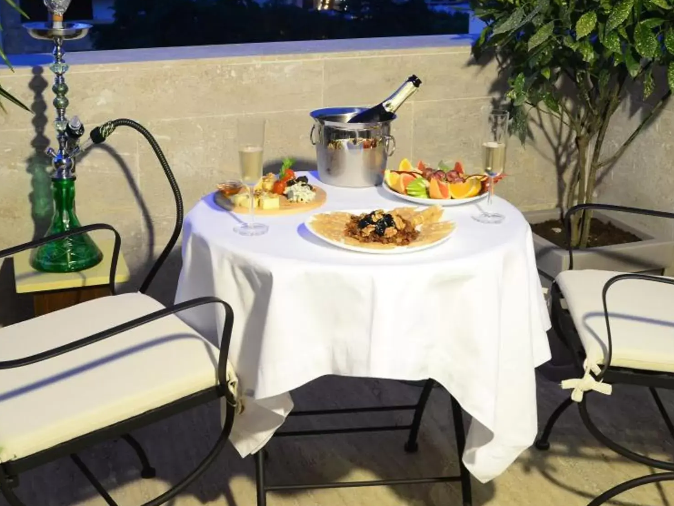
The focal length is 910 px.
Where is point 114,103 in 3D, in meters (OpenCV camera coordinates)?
(-0.75, -0.50, 3.02)

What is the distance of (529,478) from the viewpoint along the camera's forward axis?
2.63 meters

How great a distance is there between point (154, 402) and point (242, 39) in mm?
16775

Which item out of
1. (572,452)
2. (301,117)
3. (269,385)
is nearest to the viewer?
(269,385)

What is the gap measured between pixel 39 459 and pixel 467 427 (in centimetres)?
139

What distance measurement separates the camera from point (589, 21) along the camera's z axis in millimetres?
2889

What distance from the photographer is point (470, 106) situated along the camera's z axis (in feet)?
11.5

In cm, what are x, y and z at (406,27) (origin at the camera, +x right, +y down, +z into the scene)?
(117, -384, 1531)

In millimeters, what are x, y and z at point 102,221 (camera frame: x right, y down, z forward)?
(-832, -113, 3195)

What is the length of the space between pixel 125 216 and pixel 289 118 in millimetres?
683

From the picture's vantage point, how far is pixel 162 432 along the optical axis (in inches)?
112

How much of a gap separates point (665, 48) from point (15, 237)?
225 cm

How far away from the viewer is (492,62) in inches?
137

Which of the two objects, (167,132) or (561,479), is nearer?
(561,479)

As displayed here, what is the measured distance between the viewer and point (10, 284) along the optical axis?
3.14m

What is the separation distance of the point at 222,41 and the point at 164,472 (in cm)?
1624

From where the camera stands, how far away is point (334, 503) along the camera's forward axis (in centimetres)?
252

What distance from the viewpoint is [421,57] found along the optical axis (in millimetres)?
3352

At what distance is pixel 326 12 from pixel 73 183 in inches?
576

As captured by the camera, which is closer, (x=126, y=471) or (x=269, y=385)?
(x=269, y=385)

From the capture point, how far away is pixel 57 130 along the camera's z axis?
2841 millimetres

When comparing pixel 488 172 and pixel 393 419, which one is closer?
pixel 488 172

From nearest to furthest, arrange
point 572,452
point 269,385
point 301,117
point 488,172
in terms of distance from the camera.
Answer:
point 269,385, point 488,172, point 572,452, point 301,117
